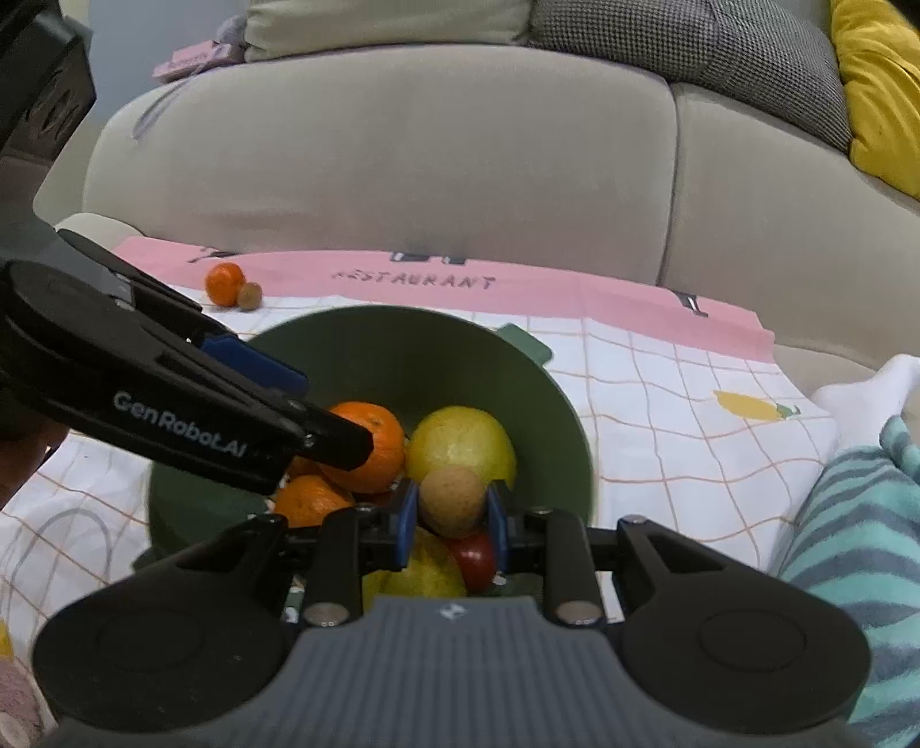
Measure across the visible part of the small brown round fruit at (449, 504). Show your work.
Physical size ~ 2.5 cm
Edge pixels: (442, 537), (458, 465)
Apparent size = sqrt((458 - 442)**2 + (537 - 465)**2) = 74 px
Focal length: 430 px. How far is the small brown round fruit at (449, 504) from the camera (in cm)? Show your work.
Depth = focal length * physical size / apparent size = 430 * 2.5 / 74 = 14.5 cm
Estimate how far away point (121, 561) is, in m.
0.189
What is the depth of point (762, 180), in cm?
38.4
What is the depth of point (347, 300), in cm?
39.5
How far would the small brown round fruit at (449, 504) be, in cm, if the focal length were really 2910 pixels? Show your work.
Depth = focal length * physical size / apparent size = 2910 * 2.5 / 74 = 98.3 cm
